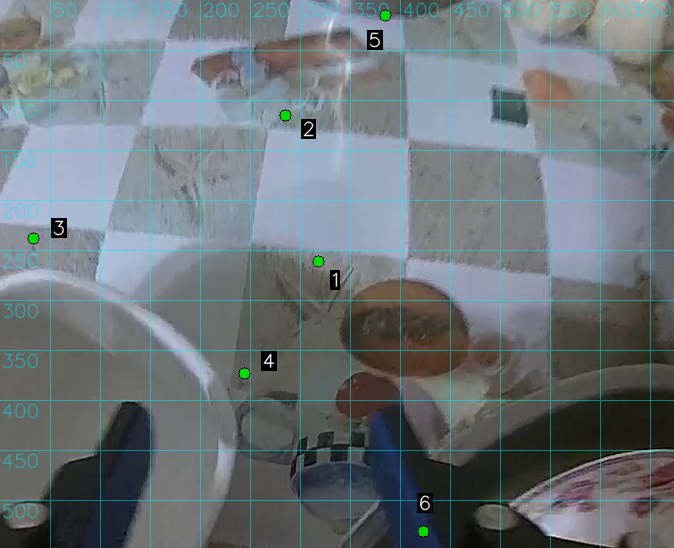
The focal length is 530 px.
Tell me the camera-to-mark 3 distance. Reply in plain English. Close to 220mm.
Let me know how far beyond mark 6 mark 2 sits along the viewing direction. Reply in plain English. Mark 2 sits 170mm further back.
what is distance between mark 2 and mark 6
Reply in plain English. That's roughly 212mm.
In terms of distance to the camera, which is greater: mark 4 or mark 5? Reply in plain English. Mark 5 is more distant.
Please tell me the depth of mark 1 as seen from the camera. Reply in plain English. I'd estimate 222mm.
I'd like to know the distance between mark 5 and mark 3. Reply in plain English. About 229mm apart.
